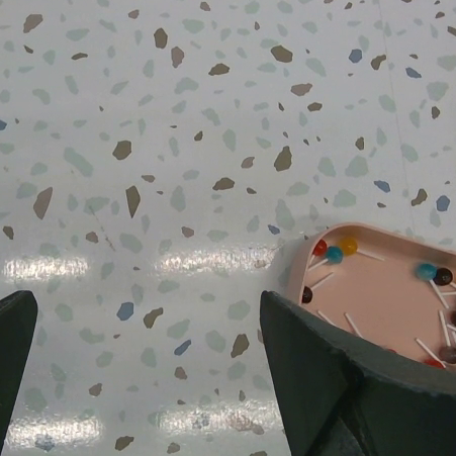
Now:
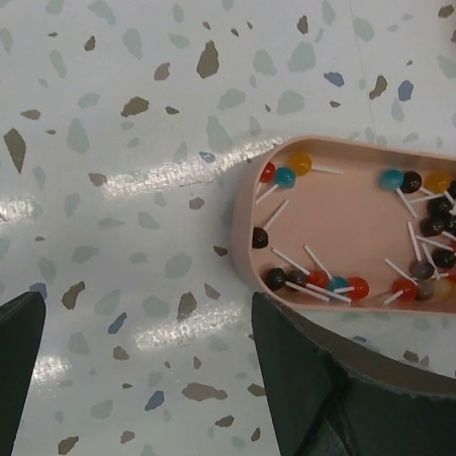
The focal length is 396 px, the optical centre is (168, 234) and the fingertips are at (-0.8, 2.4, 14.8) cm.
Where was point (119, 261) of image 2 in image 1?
[193, 297]
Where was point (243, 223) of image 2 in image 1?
[295, 286]
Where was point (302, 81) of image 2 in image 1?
[356, 184]
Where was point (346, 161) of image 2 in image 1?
[387, 250]
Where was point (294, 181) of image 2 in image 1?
[342, 259]
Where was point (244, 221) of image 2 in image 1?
[297, 284]
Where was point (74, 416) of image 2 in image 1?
[134, 418]
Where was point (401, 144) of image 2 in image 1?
[437, 244]
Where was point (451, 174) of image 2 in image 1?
out of view
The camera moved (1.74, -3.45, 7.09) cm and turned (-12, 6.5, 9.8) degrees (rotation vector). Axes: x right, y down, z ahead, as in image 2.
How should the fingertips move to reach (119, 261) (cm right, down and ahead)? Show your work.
Same point in image 1: (193, 297)
Lens distortion: small
Corrected for the turn = (193, 297) rotated by (12, -6.5, -9.8) degrees = (151, 213)
Shift in y = 213 - 261 = -48 px
Pixels from centre = 213 - 234 = -21 px
Depth = (focal length * move down - pixels from centre * move ahead) / shift = (396 * (-3.45) - (-21) * 7.09) / (-48) = (-1366.2 - (-148.89)) / (-48) = -1217.31 / (-48) = 25.4 cm
Right of the camera = (x - centre x) * depth / focal length = (119 - 168) * 25.4 / 396 = -3.1 cm
Down from the camera = (y - centre y) * depth / focal length = (261 - 234) * 25.4 / 396 = 1.7 cm
Offset = (right, down, depth) - fingertips = (-3.1, 1.7, 25.4) - (-0.8, 2.4, 14.8) = (-2.3, -0.7, 10.6) cm
Between the fingers? no
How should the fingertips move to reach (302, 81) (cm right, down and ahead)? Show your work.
Same point in image 1: (356, 184)
Lens distortion: small
Corrected for the turn = (356, 184) rotated by (12, -6.5, -9.8) degrees = (294, 72)
Shift in y = 72 - 81 = -9 px, too small to triangulate
Estimated depth: about 27.1 cm
Right of the camera: about 9.3 cm
Down from the camera: about -10.6 cm
Offset = (right, down, depth) - fingertips = (9.3, -10.6, 27.1) - (-0.8, 2.4, 14.8) = (10.1, -13.0, 12.3) cm
Between the fingers? no
